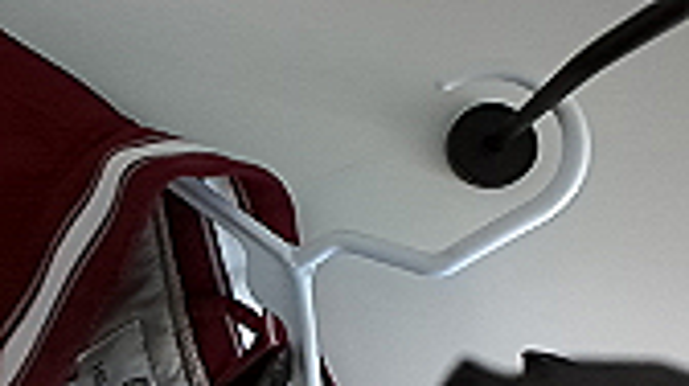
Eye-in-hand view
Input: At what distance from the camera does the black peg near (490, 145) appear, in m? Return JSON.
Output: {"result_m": 0.180}
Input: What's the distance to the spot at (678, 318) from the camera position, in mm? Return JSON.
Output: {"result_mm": 181}
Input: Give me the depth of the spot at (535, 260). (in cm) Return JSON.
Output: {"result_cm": 18.5}
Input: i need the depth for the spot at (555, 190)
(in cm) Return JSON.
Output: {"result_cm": 18.4}
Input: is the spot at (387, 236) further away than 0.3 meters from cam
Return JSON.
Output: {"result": false}
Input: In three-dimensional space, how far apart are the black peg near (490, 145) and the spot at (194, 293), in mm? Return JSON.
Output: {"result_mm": 155}
